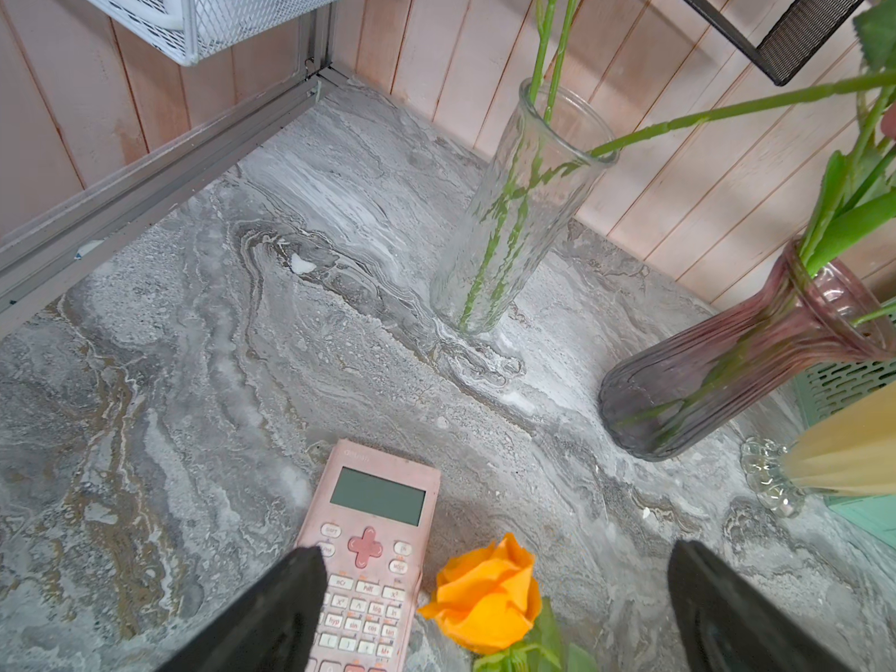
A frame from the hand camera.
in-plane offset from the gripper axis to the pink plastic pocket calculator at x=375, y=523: 0.079 metres to the left, then 0.121 metres down.
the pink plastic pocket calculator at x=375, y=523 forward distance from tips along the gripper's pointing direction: 0.107 metres.
